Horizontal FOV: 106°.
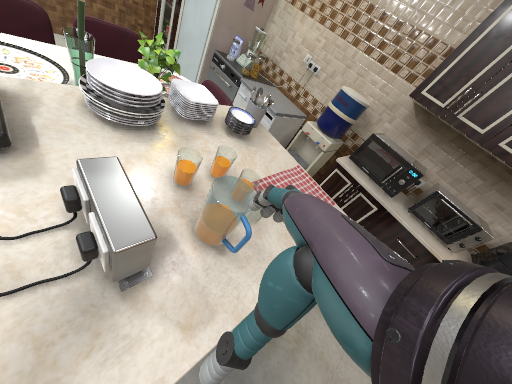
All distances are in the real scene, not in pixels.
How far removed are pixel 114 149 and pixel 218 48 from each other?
2.429 metres

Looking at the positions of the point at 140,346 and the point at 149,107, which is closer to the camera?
the point at 140,346

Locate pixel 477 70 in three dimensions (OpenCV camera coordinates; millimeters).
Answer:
(1411, -774, 1241)

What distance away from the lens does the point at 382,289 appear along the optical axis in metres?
0.065

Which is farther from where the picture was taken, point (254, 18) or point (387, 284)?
point (254, 18)

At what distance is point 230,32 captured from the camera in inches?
92.06

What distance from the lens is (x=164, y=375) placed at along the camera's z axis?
344mm

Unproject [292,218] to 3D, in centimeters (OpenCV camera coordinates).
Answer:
(2.2, 1.6, 11.6)

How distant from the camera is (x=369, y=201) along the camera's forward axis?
160.5 cm

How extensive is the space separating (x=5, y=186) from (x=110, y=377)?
44.2cm

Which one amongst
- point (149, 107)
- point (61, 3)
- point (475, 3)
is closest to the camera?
point (149, 107)

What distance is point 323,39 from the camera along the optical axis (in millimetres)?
2113

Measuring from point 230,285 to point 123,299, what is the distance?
22.9 centimetres

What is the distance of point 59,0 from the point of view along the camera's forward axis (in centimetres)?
233.0

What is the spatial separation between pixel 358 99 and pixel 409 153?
708mm

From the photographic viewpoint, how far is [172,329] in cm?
39.0

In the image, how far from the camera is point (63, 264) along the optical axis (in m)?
0.377

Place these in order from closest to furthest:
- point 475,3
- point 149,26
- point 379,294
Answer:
1. point 379,294
2. point 475,3
3. point 149,26

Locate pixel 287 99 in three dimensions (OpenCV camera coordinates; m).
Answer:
(0.384, -1.127, 2.371)

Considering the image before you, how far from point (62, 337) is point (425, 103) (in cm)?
211.8

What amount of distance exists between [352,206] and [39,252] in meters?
1.839

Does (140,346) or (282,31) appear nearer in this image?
(140,346)

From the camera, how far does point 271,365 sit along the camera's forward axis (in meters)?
1.261
